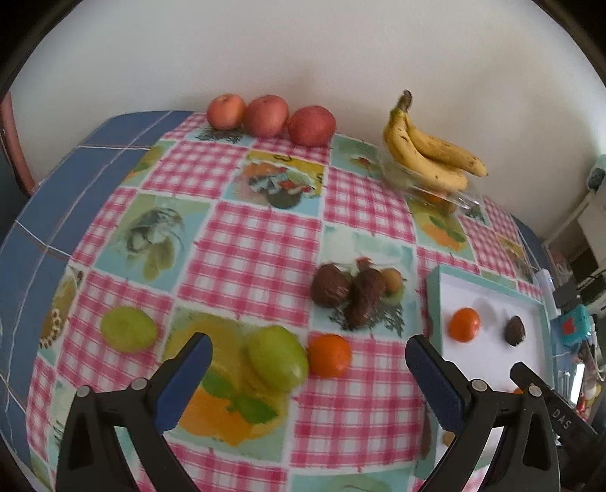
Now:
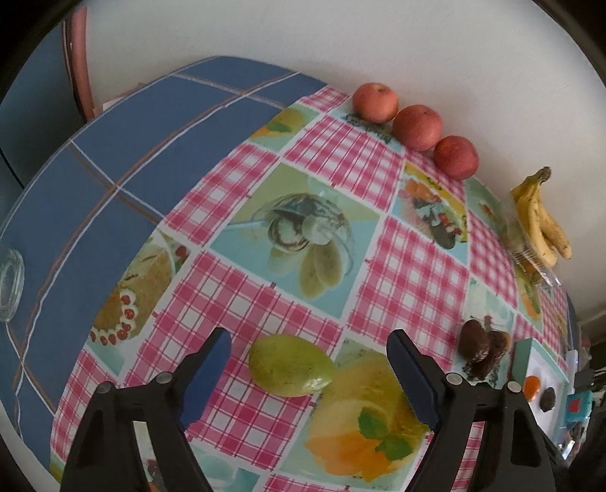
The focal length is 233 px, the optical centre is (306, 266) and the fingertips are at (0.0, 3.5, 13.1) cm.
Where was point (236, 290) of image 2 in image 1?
[107, 289]
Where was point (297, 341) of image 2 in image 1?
[131, 311]
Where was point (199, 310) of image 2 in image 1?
[89, 309]
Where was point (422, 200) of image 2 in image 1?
[261, 176]
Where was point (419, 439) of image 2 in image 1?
[283, 401]
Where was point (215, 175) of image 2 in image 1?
[98, 218]
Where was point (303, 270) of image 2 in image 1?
[146, 264]
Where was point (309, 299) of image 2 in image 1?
[149, 282]
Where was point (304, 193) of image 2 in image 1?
[151, 210]
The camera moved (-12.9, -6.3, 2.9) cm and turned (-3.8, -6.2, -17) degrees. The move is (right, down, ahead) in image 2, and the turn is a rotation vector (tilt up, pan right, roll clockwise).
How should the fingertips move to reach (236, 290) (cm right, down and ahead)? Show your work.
Same point in image 1: (107, 289)
Lens distortion: too large to triangulate
Depth ≈ 16.2 cm
Right of the camera ≈ -5.1 cm
Down from the camera ≈ 1.7 cm
From the fingertips = (right, down, depth) − fingertips = (-5.1, 1.7, 16.2) − (0.0, 3.5, 13.1) = (-5.1, -1.8, 3.1) cm
Would closing now pinch that exact spot? no
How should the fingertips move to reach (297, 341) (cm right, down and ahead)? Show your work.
Same point in image 1: (131, 311)
Lens distortion: too large to triangulate
Depth ≈ 13.1 cm
Right of the camera ≈ -0.5 cm
Down from the camera ≈ 4.4 cm
From the fingertips = (right, down, depth) − fingertips = (-0.5, 4.4, 13.1) − (0.0, 3.5, 13.1) = (-0.5, 0.9, 0.0) cm
Would closing now pinch that exact spot? yes
